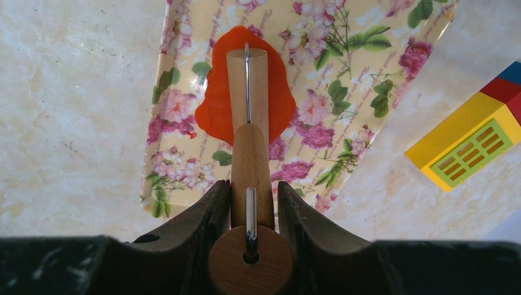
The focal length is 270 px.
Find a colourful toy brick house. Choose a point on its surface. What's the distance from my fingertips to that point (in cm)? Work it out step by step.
Where the fingertips would meet: at (253, 186), depth ≈ 14.9 cm
Colourful toy brick house: at (474, 135), depth ≈ 26.5 cm
Ahead = object depth - fingertip depth = 26.5 - 14.9 = 11.6 cm
Right of the fingertips ≈ 22.0 cm
Down from the fingertips ≈ -3.4 cm
Distance = sqrt(ahead^2 + right^2 + down^2) = sqrt(11.6^2 + 22.0^2 + (-3.4)^2) = 25.1 cm
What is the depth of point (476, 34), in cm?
23.8
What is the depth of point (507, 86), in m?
0.254
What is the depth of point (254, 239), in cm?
9.0
